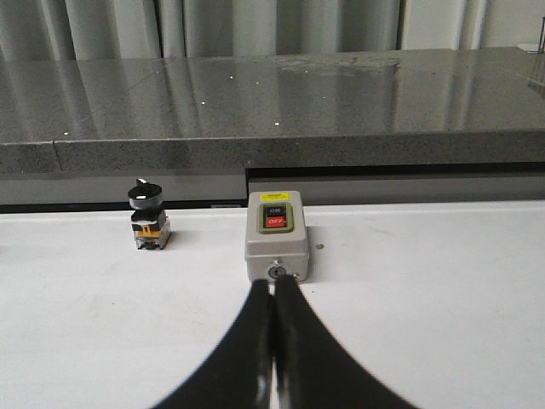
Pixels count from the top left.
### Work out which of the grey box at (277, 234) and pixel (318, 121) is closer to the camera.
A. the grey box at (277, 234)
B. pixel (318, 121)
A

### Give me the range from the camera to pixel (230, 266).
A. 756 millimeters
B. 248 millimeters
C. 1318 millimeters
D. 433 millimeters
D

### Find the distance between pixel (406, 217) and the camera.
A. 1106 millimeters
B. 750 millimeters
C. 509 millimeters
C

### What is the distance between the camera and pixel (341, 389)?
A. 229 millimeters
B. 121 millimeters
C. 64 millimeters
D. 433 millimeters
C

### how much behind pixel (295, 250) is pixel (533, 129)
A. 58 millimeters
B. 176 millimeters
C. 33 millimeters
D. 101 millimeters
D

